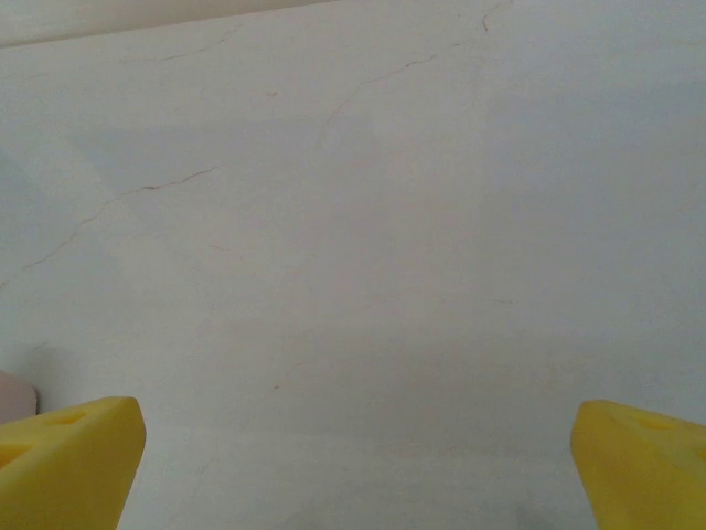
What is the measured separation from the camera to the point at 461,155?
23.0cm

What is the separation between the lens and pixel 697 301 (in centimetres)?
15.9

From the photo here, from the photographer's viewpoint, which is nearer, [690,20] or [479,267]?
[479,267]

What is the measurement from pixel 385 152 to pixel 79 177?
20.4 centimetres

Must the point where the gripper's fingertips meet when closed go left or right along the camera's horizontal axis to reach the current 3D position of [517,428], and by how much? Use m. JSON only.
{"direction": "right", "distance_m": 0.055}

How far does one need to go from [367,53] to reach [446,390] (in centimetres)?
25.2

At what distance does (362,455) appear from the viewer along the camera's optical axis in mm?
149

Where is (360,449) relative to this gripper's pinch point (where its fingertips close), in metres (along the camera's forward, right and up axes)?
(0.056, 0.002, -0.031)

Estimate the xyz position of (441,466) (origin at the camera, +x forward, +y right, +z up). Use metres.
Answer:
(0.142, 0.030, -0.066)

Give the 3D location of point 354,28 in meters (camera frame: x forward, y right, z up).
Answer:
(0.340, 0.003, 0.187)

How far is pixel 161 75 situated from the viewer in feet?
1.16

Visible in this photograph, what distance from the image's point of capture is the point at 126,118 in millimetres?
320

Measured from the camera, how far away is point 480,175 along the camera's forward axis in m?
0.22

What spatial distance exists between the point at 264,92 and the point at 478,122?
0.15 m

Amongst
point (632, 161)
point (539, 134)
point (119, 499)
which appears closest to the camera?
point (119, 499)

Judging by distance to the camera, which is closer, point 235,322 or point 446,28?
point 235,322

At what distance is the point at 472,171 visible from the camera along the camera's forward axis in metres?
0.22

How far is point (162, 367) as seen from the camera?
0.18m

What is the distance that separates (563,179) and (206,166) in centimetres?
20.0

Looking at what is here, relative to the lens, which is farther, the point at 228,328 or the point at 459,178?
the point at 459,178

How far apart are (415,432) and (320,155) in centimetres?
16.3

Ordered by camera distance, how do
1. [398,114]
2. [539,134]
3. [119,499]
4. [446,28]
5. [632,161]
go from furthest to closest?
[446,28] > [398,114] > [539,134] > [632,161] > [119,499]

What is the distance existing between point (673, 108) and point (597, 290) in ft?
0.41

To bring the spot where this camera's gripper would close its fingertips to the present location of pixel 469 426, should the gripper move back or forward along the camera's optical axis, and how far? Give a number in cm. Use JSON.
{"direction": "forward", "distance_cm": 5.4}

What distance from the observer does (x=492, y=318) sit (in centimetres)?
17.1

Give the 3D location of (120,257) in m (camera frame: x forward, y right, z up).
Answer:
(0.231, -0.123, 0.004)

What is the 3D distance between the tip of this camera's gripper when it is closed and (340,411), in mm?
69
